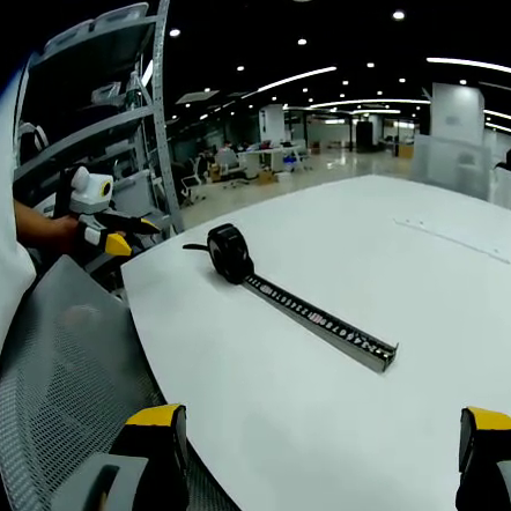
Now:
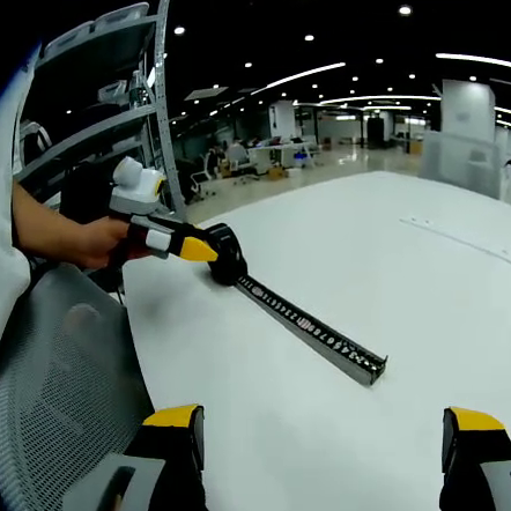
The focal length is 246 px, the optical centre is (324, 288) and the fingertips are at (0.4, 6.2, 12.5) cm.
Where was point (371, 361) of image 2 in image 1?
[383, 350]
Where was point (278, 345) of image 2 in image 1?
[288, 339]
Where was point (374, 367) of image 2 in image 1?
[385, 354]
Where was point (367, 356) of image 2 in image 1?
[378, 345]
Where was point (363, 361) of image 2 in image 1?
[375, 350]
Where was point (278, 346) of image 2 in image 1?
[288, 340]
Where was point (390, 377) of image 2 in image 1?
[400, 364]
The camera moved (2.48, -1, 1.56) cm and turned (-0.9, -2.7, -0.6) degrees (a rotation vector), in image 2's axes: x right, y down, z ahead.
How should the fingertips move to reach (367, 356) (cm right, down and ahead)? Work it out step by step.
Match in image 1: (378, 345)
Lens distortion: small
Without the rotation = (378, 345) rotated by (0.9, 2.7, 0.6) degrees = (389, 342)
Disparity in x = 389 - 367 = 22 px
Pixels from centre = 389 - 324 = 65 px
Depth = (focal length * move right - pixels from centre * move ahead) / disparity = (246 * 2.48 - 65 * 1.56) / 22 = (610.08 - 101.4) / 22 = 508.68 / 22 = 23.1 cm
Right of the camera ≈ 4.2 cm
Down from the camera ≈ 6.7 cm
From the fingertips = (right, down, depth) - fingertips = (4.2, 6.7, 23.1) - (0.4, 6.2, 12.5) = (3.8, 0.5, 10.6) cm
Between the fingers? no
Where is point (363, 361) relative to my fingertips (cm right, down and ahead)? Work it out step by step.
Match in image 1: (375, 350)
Lens distortion: small
Without the rotation = (375, 350) rotated by (0.9, 2.7, 0.6) degrees = (386, 347)
Disparity in x = 386 - 363 = 23 px
Pixels from centre = 386 - 324 = 62 px
Depth = (focal length * move right - pixels from centre * move ahead) / disparity = (246 * 2.48 - 62 * 1.56) / 23 = (610.08 - 96.72) / 23 = 513.36 / 23 = 22.3 cm
Right of the camera ≈ 3.7 cm
Down from the camera ≈ 6.9 cm
From the fingertips = (right, down, depth) - fingertips = (3.7, 6.9, 22.3) - (0.4, 6.2, 12.5) = (3.3, 0.7, 9.8) cm
Between the fingers? no
